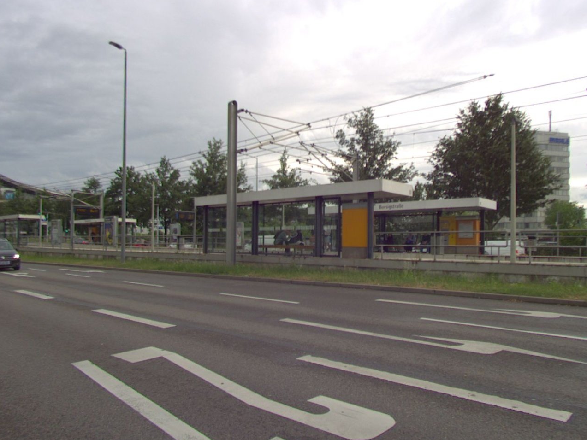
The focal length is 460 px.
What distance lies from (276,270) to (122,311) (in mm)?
7460

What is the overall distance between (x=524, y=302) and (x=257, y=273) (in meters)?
9.49

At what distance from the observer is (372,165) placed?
1694 inches

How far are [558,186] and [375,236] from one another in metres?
25.0

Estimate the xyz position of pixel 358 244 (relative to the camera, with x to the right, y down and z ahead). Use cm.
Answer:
(234, 87, 1635)

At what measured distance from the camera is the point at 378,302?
10.2 meters

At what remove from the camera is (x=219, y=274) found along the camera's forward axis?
58.2ft

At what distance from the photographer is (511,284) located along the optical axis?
38.6 ft

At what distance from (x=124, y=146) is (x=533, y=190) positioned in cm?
2961

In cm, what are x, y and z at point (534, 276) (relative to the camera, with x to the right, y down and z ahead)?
(649, 148, 1216)

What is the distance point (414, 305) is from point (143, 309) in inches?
227

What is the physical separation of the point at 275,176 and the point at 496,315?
152 feet

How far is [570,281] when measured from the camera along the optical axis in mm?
11459

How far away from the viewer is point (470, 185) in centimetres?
3809

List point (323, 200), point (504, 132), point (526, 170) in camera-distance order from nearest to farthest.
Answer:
1. point (323, 200)
2. point (504, 132)
3. point (526, 170)

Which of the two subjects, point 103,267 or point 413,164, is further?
point 413,164

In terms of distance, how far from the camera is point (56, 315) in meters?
9.38

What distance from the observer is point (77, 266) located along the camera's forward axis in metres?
26.4

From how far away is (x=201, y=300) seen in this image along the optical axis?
11126mm

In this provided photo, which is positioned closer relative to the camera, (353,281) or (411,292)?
(411,292)

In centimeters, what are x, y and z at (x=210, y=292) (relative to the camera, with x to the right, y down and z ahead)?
(-226, 195, 1264)

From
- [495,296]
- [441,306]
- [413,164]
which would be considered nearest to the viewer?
[441,306]

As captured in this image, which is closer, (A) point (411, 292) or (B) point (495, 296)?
(B) point (495, 296)
